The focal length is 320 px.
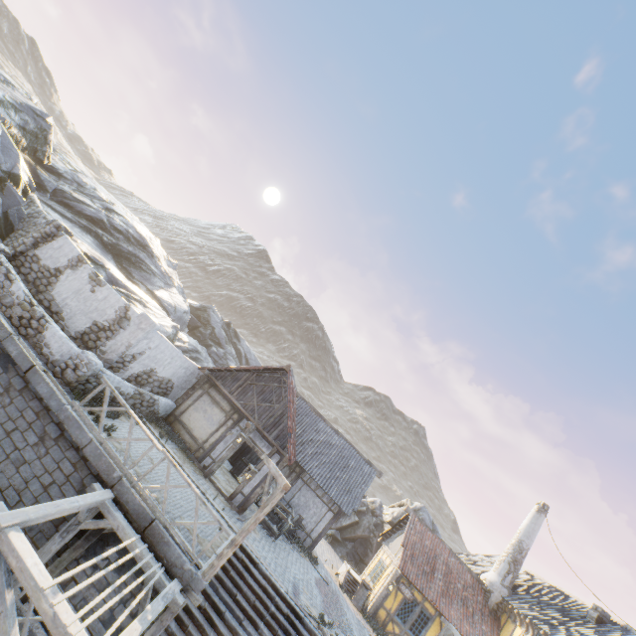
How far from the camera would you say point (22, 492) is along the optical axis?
8.45 m

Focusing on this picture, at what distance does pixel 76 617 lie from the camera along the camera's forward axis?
4984 millimetres

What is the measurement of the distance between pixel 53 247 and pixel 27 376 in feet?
19.2

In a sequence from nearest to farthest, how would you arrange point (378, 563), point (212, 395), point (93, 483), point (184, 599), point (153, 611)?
1. point (153, 611)
2. point (184, 599)
3. point (93, 483)
4. point (212, 395)
5. point (378, 563)

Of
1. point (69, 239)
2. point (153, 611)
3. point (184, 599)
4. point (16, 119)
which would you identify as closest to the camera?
point (153, 611)

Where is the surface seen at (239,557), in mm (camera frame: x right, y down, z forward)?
(-2758, 8484, 11242)

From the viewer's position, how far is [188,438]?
1479 cm

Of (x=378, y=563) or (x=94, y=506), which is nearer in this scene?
(x=94, y=506)

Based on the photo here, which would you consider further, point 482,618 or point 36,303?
point 482,618

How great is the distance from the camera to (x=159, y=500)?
9.37m

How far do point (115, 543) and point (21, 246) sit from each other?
11684 mm

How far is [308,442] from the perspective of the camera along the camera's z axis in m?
19.9

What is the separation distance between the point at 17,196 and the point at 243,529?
16.1 meters

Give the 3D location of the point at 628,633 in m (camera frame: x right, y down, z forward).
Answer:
(14.87, 15.11, 15.23)

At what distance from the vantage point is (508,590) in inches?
739

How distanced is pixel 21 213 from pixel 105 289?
22.0 feet

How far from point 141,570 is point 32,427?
5.10 m

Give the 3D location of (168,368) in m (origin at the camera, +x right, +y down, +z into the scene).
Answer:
(-6.57, 2.20, 13.97)

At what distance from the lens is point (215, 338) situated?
109ft

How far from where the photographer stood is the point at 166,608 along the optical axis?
7.72 meters

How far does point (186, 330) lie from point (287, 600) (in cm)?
2290

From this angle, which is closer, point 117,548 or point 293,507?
point 117,548

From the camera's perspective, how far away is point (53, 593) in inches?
200
